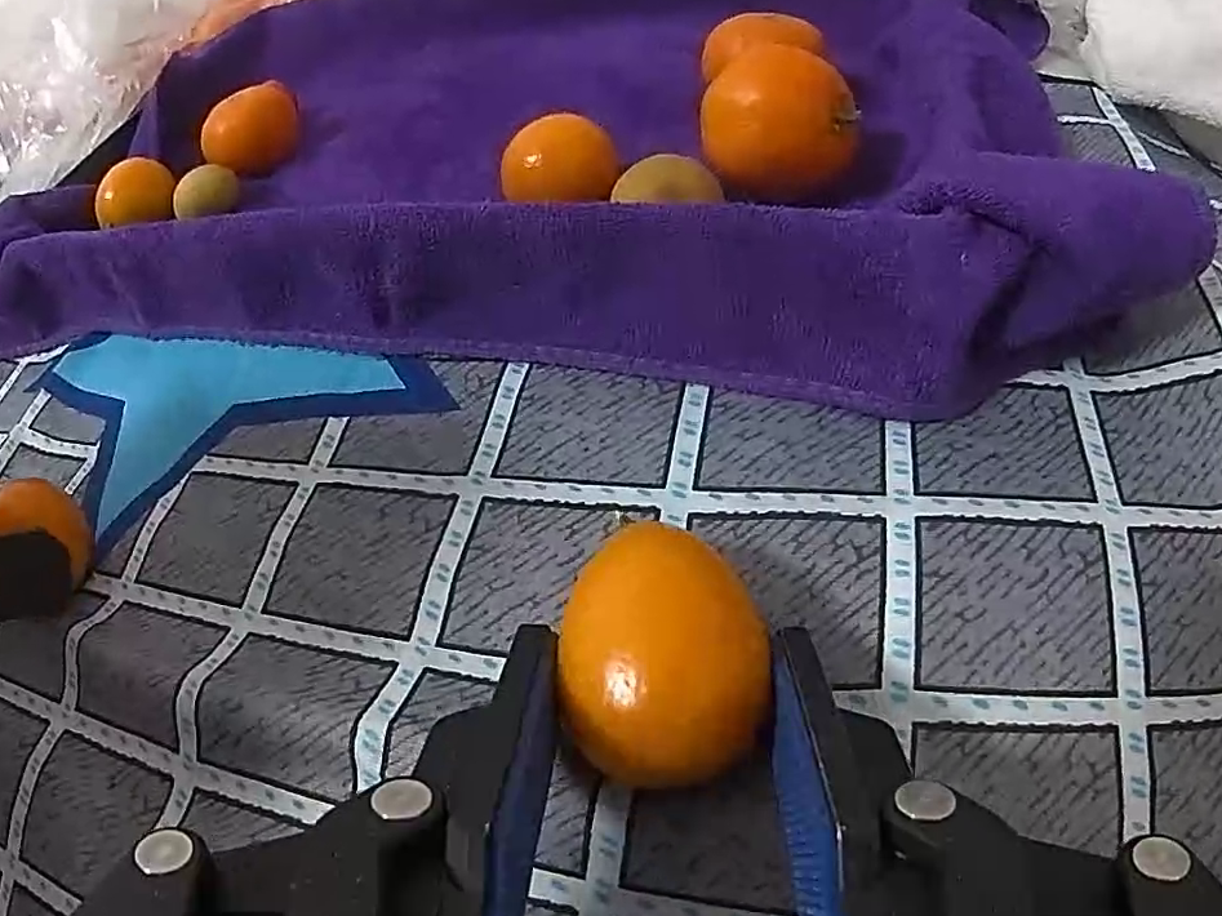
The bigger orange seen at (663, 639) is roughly 1.2 in across.
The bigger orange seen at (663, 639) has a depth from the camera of 4.1 in.
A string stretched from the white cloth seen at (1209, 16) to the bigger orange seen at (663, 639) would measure 9.8 in.
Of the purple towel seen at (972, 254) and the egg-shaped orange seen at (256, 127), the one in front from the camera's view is the purple towel.
